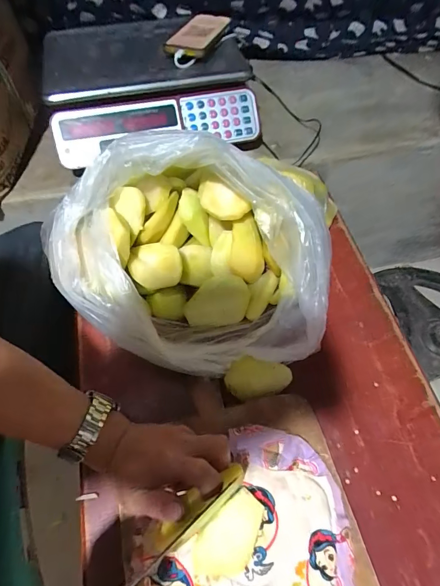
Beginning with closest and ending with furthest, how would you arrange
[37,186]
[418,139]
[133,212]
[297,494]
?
[297,494] → [133,212] → [37,186] → [418,139]

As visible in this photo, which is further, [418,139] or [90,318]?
[418,139]

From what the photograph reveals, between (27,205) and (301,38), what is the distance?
707 mm

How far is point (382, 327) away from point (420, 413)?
11.7cm

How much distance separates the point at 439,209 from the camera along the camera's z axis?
0.851 m

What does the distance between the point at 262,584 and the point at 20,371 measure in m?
0.298

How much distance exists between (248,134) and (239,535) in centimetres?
58.1

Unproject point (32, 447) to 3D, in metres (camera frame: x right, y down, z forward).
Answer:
(-0.432, 0.357, 0.781)

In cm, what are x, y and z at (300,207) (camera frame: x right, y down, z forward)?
(9.0, -9.6, 37.8)

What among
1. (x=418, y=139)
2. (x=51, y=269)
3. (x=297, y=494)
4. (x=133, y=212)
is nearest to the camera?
(x=297, y=494)

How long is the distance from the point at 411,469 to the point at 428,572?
0.095 meters

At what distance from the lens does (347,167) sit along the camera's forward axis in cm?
66.1

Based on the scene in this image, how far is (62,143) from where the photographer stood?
0.558m

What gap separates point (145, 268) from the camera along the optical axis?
0.441 meters

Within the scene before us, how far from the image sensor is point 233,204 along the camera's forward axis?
1.441 feet

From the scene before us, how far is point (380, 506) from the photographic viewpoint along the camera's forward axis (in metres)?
0.376

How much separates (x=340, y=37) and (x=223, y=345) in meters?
0.834

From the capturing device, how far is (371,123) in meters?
0.695

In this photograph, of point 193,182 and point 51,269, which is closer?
point 51,269

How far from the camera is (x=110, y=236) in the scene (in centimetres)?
41.0

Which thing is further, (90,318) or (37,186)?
(37,186)

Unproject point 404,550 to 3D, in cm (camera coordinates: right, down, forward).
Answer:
(19.4, 27.2, 35.6)

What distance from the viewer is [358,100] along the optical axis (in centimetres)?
73.3
